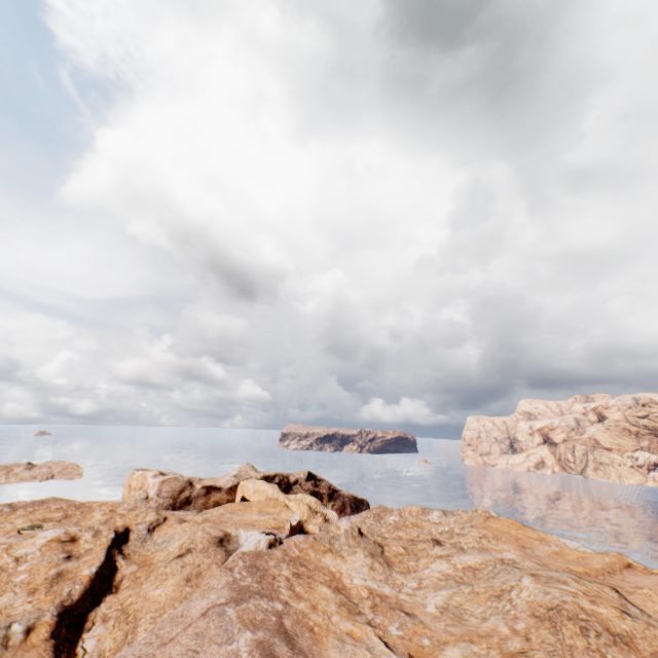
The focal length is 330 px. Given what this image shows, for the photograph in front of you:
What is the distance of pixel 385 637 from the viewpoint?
61.6 feet

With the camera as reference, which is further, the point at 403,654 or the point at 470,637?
the point at 470,637

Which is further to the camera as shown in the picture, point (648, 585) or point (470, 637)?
point (648, 585)

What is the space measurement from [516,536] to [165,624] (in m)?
31.9

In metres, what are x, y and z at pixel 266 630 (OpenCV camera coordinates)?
(-3.17, 15.39, 16.78)

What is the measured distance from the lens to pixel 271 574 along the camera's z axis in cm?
2322

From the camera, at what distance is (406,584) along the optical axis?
1000 inches

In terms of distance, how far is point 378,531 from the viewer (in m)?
39.4

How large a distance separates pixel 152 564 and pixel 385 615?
817 inches

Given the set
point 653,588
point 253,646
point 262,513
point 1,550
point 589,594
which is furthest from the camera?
point 262,513

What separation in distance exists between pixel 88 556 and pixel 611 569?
44132mm

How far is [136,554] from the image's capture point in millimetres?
30625

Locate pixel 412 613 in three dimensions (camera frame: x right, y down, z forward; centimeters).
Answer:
(550, 1867, 2161)

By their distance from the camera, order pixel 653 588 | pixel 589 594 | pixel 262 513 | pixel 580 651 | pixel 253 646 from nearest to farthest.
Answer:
pixel 253 646, pixel 580 651, pixel 589 594, pixel 653 588, pixel 262 513

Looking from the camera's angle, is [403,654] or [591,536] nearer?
[403,654]

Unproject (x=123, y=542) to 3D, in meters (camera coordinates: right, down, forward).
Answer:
(-20.03, 20.83, 32.12)

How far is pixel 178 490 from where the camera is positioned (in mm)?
56844

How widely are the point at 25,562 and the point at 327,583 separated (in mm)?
23906

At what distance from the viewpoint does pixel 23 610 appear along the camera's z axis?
20.5 meters

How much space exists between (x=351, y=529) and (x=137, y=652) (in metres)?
18.2

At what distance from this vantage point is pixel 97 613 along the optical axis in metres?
22.4

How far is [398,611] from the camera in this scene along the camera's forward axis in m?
21.7

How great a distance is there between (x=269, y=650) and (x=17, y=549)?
2628 centimetres
